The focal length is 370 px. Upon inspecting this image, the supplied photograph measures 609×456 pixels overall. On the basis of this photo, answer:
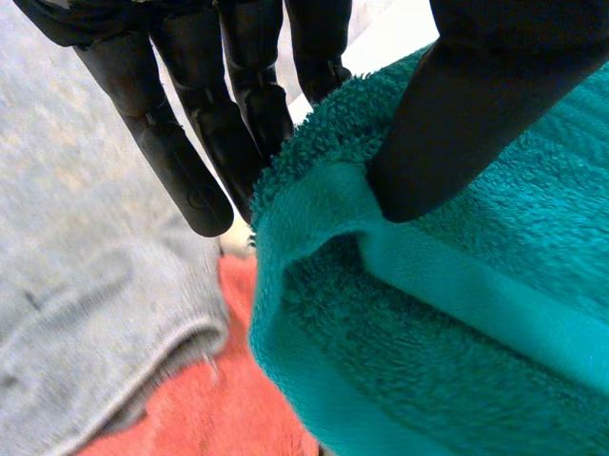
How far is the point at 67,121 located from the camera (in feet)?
1.43

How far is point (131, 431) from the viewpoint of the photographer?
21.6 centimetres

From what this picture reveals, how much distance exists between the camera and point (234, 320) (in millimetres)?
267

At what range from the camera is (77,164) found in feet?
1.50

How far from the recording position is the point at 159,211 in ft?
1.71

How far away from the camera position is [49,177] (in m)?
0.45

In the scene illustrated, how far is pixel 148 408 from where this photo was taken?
21.9cm

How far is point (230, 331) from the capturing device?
0.26 metres

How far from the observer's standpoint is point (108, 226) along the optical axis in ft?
1.64
